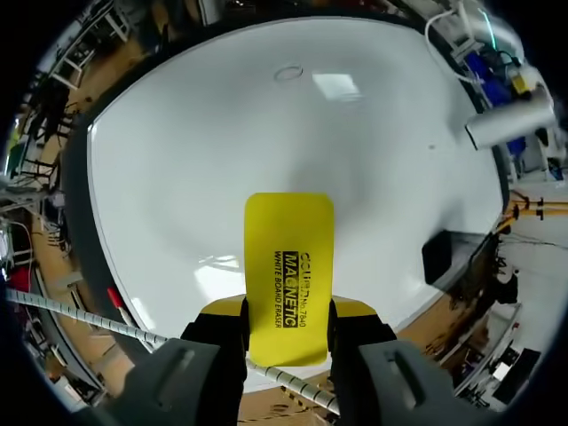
what is distance of the surface at x=319, y=263 to the camera
A. 9cm
B. 4cm
A
distance camera the surface at x=287, y=323
A. 5cm
B. 2cm
C. 9cm
D. 3cm
C
How much farther into the scene does the surface at x=326, y=100 lie than the surface at x=254, y=272?
A. 7cm
B. 12cm
C. 21cm
D. 34cm
B
What's the length of the vector from the surface at x=287, y=323 to the surface at x=254, y=272?
A. 3cm
B. 5cm
C. 8cm
A
I'd like the distance from the camera to the surface at x=262, y=120.
A. 11cm
B. 21cm
B
Given 50cm, is the surface at x=201, y=92 nearer the camera than that?
A. Yes
B. No
A
I'm wondering how far the surface at x=326, y=100 is from the surface at x=319, y=263.
A. 12cm
B. 22cm
B
The surface at x=177, y=175 is less than 37cm from camera, true?
A. Yes
B. No
A
